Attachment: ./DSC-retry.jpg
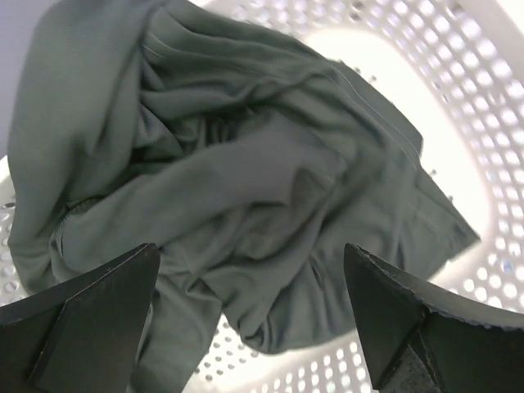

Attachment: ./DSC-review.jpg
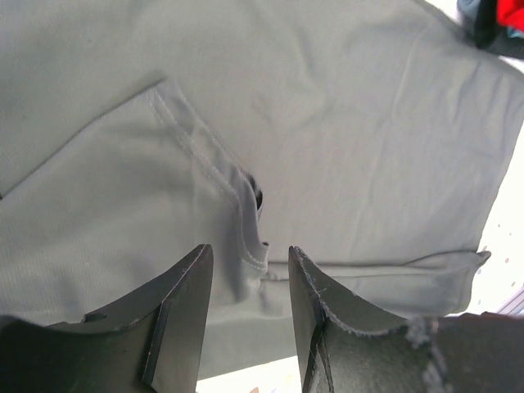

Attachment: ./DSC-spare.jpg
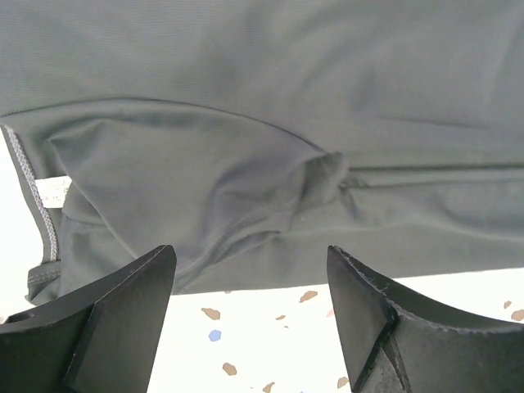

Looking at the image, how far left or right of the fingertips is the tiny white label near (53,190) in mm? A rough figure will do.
left by 136 mm
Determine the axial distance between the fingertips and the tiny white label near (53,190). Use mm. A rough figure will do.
around 68 mm
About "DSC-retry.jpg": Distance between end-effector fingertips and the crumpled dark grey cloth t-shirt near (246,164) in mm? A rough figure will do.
around 55 mm
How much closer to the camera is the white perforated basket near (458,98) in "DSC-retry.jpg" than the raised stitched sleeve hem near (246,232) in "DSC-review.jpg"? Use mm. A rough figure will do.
47 mm
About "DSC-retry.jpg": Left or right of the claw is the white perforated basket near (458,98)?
right
